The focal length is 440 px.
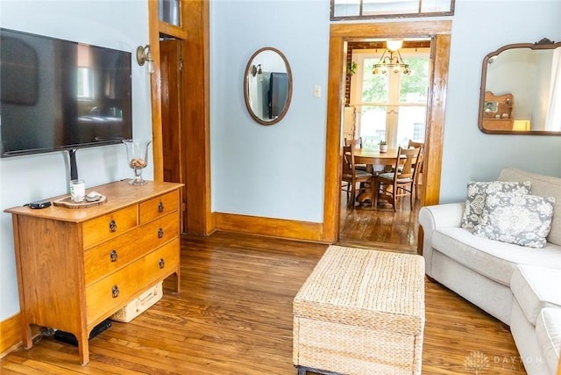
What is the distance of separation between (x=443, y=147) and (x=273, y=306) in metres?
2.05

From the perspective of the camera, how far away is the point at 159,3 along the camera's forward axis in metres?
3.79

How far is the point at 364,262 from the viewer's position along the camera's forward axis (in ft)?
8.14

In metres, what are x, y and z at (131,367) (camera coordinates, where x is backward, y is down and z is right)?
(-2.24, 0.91, -0.76)

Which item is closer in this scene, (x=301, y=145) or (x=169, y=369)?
(x=169, y=369)

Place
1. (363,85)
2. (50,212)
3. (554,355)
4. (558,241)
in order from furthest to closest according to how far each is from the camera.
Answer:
(363,85) → (558,241) → (50,212) → (554,355)

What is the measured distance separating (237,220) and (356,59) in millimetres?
4814

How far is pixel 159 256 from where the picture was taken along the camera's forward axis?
281cm

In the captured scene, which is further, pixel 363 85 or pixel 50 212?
pixel 363 85

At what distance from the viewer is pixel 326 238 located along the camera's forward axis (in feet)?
14.0

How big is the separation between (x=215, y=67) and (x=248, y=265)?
6.50 ft

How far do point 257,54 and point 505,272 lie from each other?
2837mm

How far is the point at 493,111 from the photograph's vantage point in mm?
3656

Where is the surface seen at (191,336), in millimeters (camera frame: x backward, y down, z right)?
(-2543, 861, -514)

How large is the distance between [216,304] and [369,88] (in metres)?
6.09

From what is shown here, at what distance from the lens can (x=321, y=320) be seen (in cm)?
203

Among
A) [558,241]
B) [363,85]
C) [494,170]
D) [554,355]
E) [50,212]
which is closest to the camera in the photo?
[554,355]

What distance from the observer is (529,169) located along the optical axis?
365 centimetres

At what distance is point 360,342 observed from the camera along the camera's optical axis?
200 centimetres

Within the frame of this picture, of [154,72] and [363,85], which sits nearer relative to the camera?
[154,72]

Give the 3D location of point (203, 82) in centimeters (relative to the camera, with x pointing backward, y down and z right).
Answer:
(-417, -99, -73)

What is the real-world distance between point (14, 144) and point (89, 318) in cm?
93

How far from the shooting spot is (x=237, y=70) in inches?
169
